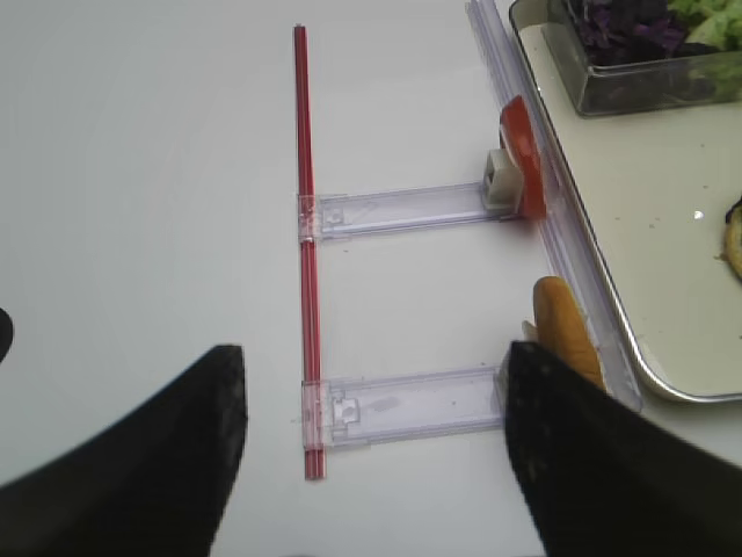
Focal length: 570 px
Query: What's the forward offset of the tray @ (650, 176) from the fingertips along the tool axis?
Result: 29.1 cm
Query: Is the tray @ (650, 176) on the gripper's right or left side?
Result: right
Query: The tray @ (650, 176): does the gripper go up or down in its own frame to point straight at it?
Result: down
